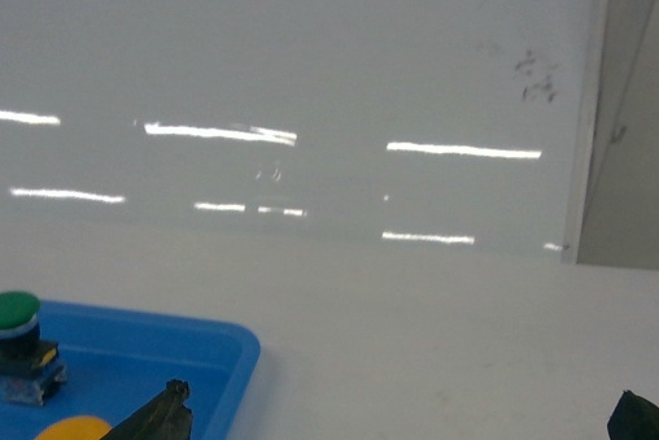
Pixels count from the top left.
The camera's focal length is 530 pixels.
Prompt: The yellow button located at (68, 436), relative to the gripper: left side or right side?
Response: To reach the yellow button located at (68, 436), the hand has to go left.

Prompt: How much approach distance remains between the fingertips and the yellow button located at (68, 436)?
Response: The remaining forward travel before the fingers are even with the yellow button located at (68, 436) is 113mm.

